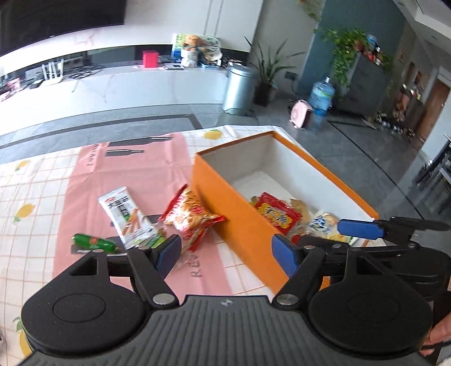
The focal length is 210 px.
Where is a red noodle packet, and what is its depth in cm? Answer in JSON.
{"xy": [194, 216], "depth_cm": 31.9}
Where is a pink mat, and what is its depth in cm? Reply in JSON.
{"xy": [135, 174], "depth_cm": 42.5}
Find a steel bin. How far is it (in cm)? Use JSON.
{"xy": [239, 89], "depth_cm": 155.3}
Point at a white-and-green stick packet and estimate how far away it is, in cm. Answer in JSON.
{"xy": [125, 216], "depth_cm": 34.0}
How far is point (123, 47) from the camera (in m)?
1.309
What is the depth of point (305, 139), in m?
1.664
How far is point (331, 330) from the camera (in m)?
0.042
